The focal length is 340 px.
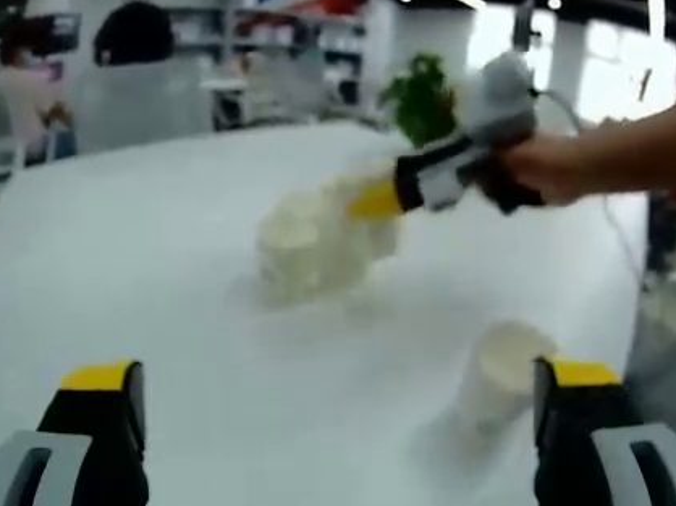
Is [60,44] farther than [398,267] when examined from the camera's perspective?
Yes

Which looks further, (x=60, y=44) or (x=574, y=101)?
(x=574, y=101)

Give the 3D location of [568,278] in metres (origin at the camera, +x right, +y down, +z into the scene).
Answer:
(0.383, 0.053, 0.481)

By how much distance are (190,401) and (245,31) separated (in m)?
5.52

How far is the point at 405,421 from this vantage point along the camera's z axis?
27.2 centimetres

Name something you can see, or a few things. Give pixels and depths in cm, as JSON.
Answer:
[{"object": "white table", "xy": [149, 288], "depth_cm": 38.0}, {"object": "green plant", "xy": [424, 97], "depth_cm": 71.9}, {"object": "single cup", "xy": [502, 371], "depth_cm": 20.1}]

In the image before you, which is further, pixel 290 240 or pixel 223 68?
pixel 223 68

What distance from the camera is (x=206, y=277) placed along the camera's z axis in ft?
1.36

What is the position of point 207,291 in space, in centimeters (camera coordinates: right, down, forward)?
(-15.5, 4.9, 39.2)

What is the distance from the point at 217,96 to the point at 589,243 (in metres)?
2.81

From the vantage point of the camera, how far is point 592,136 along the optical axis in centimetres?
22.2

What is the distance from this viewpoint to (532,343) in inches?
8.68

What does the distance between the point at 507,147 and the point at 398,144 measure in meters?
0.91

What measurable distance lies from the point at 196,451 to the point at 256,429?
2.13 inches

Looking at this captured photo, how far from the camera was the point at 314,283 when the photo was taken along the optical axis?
0.39 metres

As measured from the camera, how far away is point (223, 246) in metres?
0.48

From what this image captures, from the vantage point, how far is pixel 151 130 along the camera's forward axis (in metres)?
0.92

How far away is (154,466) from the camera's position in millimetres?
201
